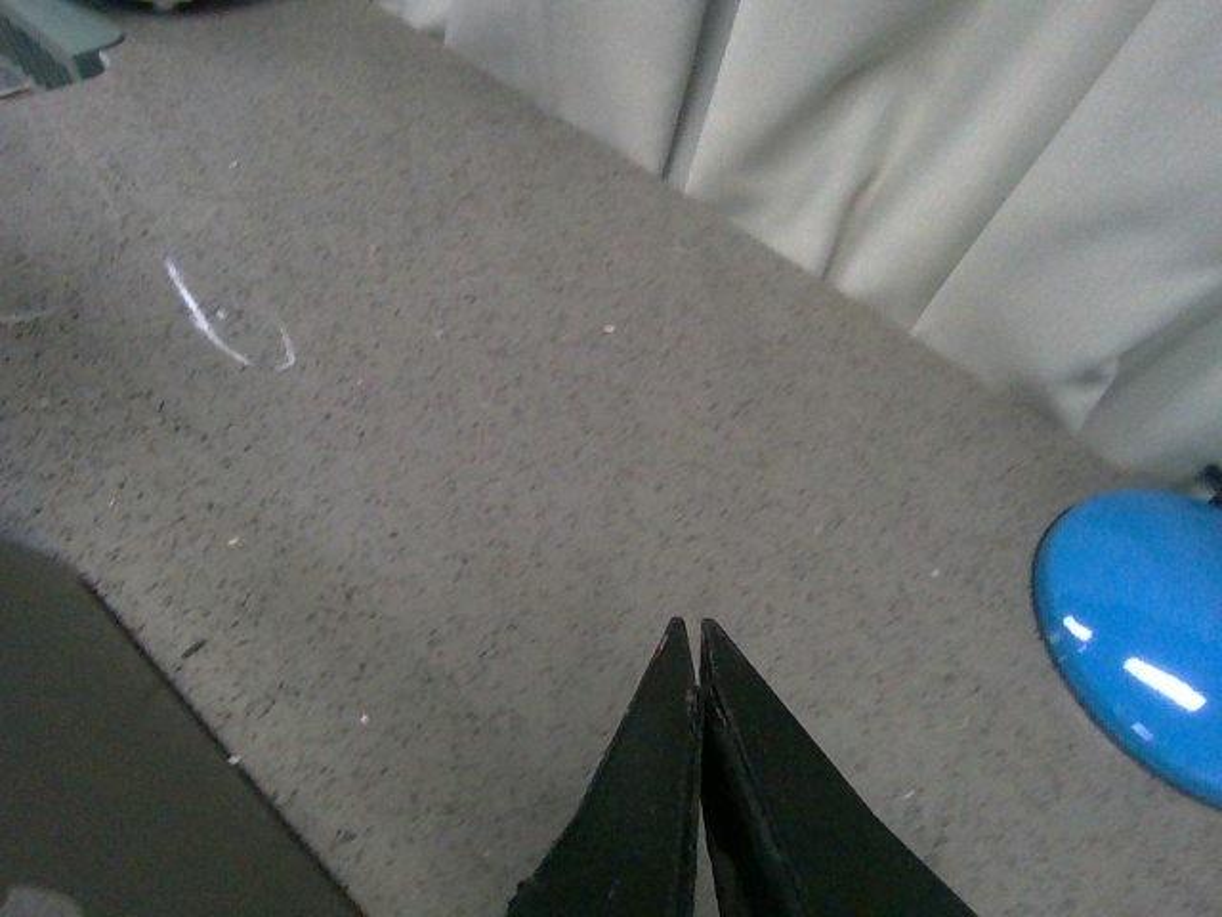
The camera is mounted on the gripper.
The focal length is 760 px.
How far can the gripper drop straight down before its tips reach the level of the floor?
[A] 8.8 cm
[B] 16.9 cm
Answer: B
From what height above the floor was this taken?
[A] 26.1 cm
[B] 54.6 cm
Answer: A
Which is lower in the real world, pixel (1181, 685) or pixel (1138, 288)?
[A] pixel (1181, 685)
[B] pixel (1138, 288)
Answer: A
